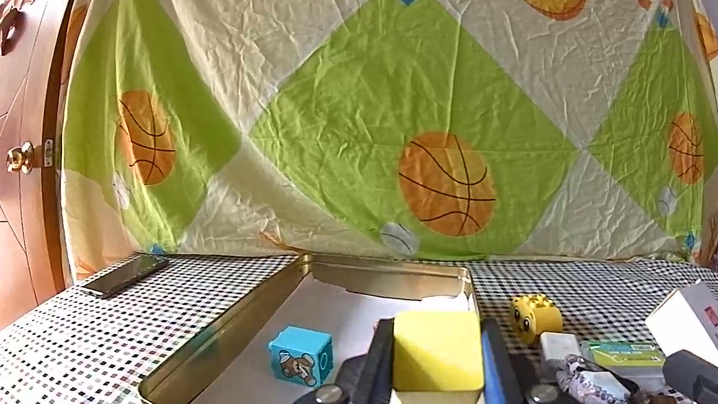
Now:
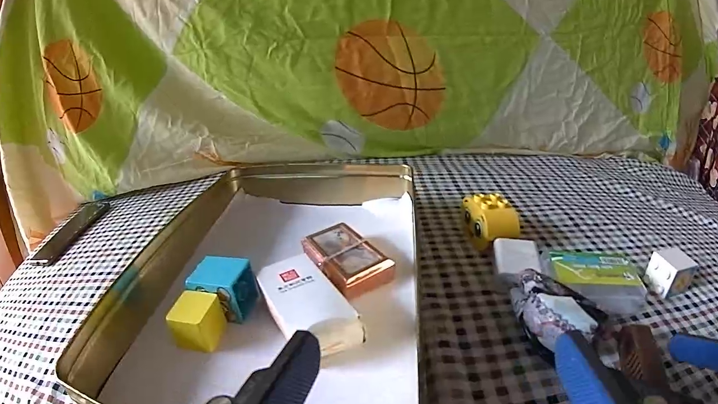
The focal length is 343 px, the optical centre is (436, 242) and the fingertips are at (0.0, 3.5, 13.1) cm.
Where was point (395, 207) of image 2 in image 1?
[454, 302]
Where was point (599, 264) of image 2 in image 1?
[631, 350]
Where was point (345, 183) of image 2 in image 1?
[407, 280]
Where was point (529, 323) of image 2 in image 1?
[574, 395]
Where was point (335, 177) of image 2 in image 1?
[396, 273]
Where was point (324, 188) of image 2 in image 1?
[386, 282]
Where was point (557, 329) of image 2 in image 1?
[597, 398]
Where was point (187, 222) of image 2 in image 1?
[264, 294]
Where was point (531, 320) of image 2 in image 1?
[576, 393]
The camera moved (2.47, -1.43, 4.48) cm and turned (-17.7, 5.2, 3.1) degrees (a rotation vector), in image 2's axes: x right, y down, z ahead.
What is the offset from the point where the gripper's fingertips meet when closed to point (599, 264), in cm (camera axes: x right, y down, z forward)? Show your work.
Same point in image 1: (631, 350)
Lens distortion: too large to triangulate
Depth by eye ≈ 24.3 cm
Right of the camera ≈ 12.6 cm
Down from the camera ≈ 1.7 cm
From the fingertips = (right, down, depth) - fingertips = (12.6, 1.7, 24.3) - (0.0, 3.5, 13.1) = (12.6, -1.8, 11.2) cm
Would the fingertips close on that exact spot? no
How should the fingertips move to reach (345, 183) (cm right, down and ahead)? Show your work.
Same point in image 1: (407, 280)
Lens distortion: too large to triangulate
Depth by eye ≈ 33.8 cm
Right of the camera ≈ -9.3 cm
Down from the camera ≈ -6.0 cm
From the fingertips = (right, down, depth) - fingertips = (-9.3, -6.0, 33.8) - (0.0, 3.5, 13.1) = (-9.3, -9.5, 20.7) cm
Would the fingertips close on that exact spot? no
